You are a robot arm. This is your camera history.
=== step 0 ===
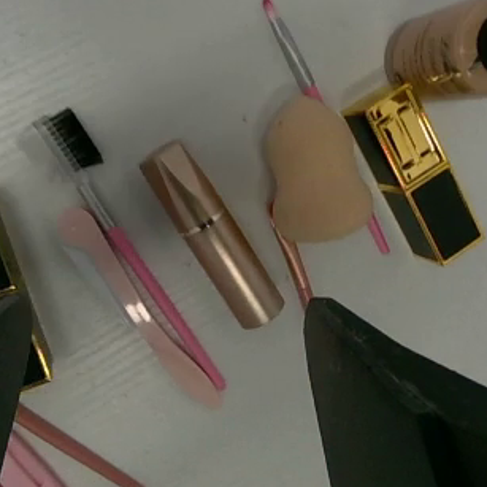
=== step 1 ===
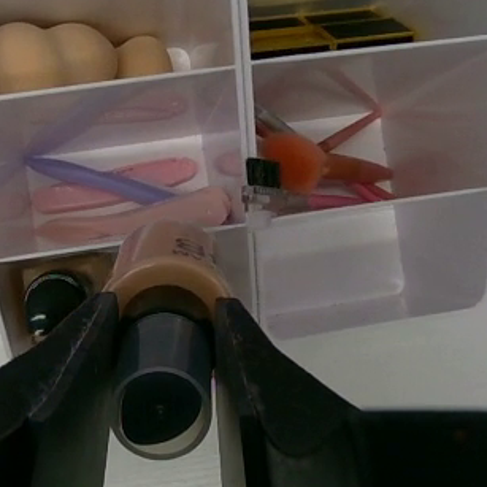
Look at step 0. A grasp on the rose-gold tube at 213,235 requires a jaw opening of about 20 mm.
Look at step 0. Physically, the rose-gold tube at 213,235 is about 82 mm in length.
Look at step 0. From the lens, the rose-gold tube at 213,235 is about 238 mm away.
